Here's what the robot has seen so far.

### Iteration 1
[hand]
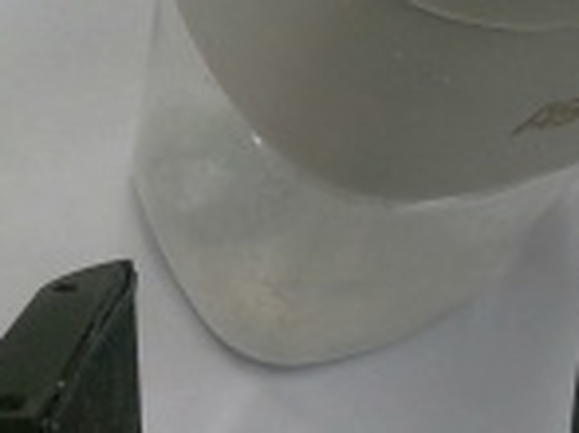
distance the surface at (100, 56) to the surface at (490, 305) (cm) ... 11.3
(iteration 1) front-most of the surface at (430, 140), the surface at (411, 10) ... surface at (411, 10)

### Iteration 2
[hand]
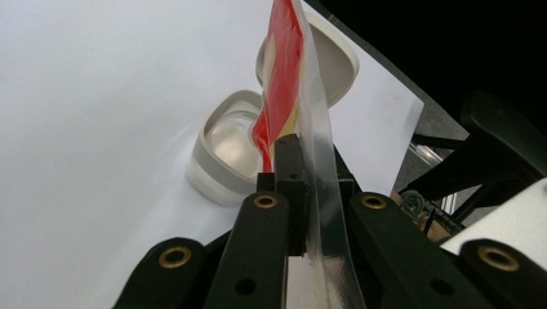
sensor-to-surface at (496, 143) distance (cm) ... 39.5
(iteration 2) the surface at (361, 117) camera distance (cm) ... 42.6
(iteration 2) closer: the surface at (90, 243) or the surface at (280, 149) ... surface at (280, 149)
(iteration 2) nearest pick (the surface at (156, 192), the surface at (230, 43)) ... surface at (156, 192)
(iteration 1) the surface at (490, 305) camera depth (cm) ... 20.3
